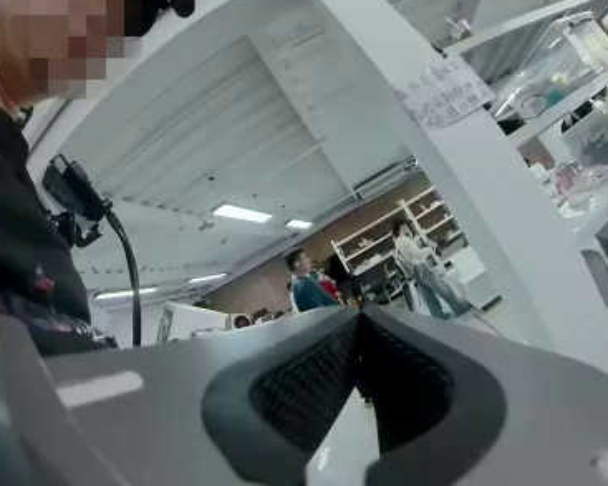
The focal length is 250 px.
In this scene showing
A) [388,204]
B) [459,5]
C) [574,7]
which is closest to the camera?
[574,7]

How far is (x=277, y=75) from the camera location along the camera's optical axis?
5.614ft

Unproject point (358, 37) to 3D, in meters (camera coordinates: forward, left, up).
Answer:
(0.709, -0.165, 0.742)

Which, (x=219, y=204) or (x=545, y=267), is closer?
(x=545, y=267)

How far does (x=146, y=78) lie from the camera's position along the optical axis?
1215 mm

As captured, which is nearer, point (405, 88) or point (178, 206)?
point (405, 88)

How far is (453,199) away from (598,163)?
1035 mm

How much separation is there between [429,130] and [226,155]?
2.47 metres

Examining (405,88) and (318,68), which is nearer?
(405,88)

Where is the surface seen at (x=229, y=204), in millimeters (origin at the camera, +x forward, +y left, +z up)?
(2912, 860, 414)

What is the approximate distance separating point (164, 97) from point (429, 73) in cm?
190.6

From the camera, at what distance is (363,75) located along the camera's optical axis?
0.87 metres

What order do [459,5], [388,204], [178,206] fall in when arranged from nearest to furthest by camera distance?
[459,5]
[178,206]
[388,204]

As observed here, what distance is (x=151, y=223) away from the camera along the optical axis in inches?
116.66

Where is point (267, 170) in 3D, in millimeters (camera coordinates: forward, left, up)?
(3313, 508, 951)

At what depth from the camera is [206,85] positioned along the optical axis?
1.73m

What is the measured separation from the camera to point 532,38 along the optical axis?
719 mm

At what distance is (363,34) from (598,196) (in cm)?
122.7

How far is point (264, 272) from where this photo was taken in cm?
485.5

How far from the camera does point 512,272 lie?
1.958 ft

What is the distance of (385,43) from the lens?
681mm

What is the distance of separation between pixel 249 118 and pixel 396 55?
191.0 cm

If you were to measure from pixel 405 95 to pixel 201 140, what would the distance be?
7.106ft
